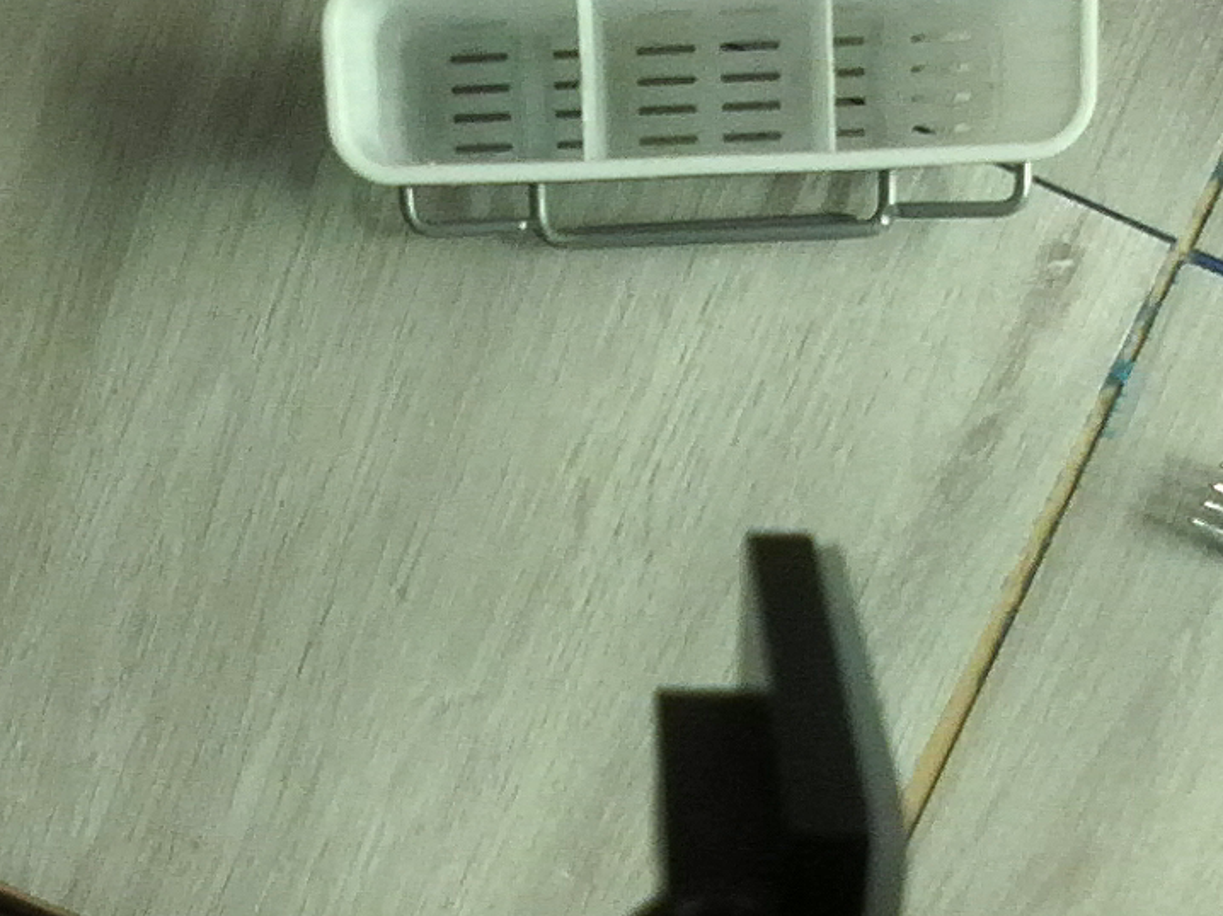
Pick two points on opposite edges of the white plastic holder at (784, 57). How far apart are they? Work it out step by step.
Actual size: about 15.8 cm
Edges: (326, 75), (1093, 44)
Size in pixels = sqrt((1093 - 326)^2 + (75 - 44)^2) = 768 px
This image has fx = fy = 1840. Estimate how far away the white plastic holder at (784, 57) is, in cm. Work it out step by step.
Distance = focal length * actual size / size in pixels = 1840 * 15.8 / 768 = 37.9 cm
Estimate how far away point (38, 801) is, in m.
0.53
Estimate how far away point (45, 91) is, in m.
0.48
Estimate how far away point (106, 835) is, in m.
0.53
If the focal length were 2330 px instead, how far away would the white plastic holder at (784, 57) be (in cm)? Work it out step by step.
Distance = focal length * actual size / size in pixels = 2330 * 15.8 / 768 = 47.9 cm
